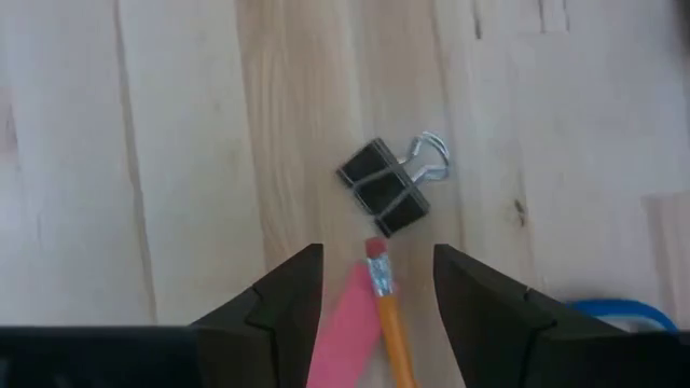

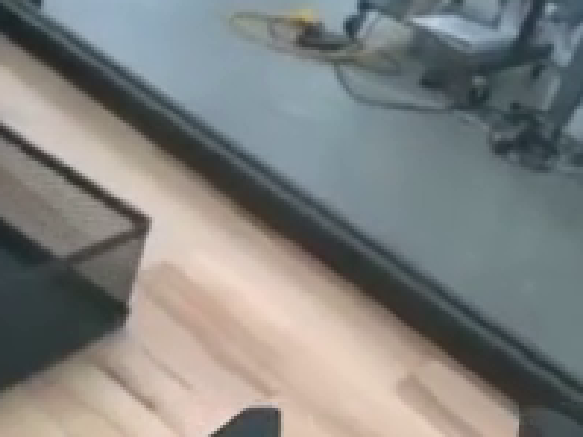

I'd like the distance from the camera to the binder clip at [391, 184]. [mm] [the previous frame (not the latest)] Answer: Its depth is about 124 millimeters.
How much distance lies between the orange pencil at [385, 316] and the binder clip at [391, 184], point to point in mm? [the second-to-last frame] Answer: 49 millimeters or so.
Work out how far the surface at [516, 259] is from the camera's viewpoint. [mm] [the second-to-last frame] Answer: 138 millimeters, roughly.
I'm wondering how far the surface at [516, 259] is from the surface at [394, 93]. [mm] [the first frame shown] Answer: Somewhere around 81 millimeters.
